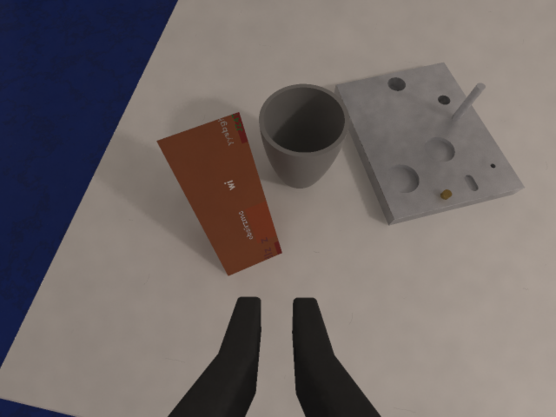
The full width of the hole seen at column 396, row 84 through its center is 2.3 cm.
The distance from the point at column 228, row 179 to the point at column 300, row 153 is 6.5 cm.
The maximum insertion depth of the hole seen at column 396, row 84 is 1.5 cm.
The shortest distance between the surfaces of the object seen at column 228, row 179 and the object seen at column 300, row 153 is 1.9 cm.
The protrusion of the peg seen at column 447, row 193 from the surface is 0.6 cm.
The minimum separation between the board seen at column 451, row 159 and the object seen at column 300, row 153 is 4.3 cm.
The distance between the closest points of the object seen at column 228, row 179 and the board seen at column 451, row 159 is 12.1 cm.
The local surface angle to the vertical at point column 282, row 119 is 7°.
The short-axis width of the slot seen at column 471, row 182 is 1.0 cm.
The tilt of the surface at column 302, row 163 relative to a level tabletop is 87°.
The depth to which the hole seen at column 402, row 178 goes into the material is 0.6 cm.
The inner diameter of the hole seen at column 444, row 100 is 1.5 cm.
